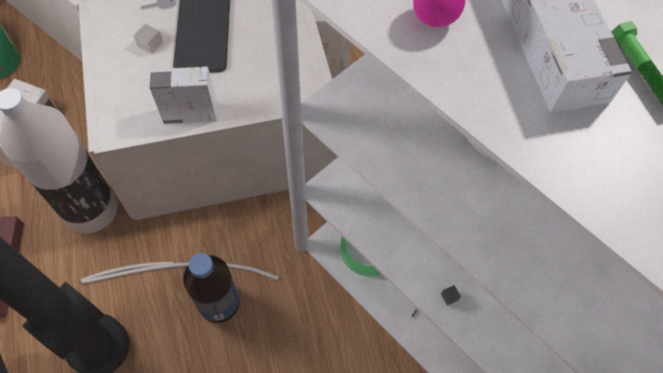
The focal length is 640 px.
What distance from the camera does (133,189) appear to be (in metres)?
0.957

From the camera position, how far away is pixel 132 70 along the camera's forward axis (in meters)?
0.917

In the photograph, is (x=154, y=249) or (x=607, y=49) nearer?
(x=607, y=49)

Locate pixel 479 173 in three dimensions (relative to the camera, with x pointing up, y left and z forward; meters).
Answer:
(0.013, -0.152, 0.654)

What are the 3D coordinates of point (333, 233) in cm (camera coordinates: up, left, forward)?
(-7.6, -0.3, 103.0)

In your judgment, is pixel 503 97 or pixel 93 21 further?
pixel 93 21

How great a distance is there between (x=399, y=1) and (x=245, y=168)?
0.518 meters

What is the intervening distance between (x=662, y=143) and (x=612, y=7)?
0.128 meters

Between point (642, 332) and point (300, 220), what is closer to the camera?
point (642, 332)

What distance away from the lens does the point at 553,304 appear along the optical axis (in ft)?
1.940

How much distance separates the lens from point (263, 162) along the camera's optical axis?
97.6 cm

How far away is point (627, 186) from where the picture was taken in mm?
436

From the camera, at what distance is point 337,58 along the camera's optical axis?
1103mm

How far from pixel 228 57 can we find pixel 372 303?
0.427m

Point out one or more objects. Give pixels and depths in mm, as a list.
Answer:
- bottle (55, 163): 848 mm
- cube (148, 38): 910 mm
- key (160, 4): 971 mm

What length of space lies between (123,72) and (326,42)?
1.099 ft

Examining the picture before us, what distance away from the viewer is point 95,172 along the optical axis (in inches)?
37.36

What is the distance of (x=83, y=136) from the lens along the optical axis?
3.659ft
